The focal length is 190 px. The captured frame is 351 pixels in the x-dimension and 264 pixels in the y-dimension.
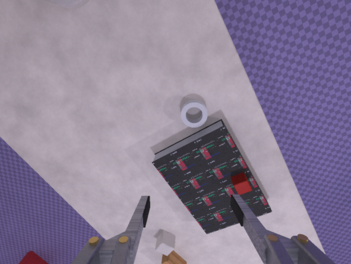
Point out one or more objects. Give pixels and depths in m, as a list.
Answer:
- block (241,183): 0.365 m
- book (209,176): 0.397 m

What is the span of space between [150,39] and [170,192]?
337 millimetres

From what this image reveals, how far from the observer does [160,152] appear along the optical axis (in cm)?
41.5

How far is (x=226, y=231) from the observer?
20.01 inches

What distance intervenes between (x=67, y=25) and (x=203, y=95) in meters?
0.270

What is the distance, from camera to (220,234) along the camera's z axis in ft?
1.692

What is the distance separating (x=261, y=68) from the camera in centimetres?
112.5

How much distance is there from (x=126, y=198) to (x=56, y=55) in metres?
0.351

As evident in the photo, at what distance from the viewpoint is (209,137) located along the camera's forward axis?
360 mm

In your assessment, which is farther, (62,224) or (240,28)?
(62,224)

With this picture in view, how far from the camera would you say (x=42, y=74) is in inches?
14.54

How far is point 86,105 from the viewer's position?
389 mm

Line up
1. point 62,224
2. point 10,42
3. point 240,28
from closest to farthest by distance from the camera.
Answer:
1. point 10,42
2. point 240,28
3. point 62,224

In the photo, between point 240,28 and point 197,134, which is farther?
point 240,28

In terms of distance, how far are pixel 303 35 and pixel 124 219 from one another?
124.8 cm

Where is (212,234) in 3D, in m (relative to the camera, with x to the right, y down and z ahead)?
(0.101, 0.280, 0.518)

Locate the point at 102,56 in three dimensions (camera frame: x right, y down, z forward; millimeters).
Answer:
(-133, -137, 347)

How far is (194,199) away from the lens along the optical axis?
426mm
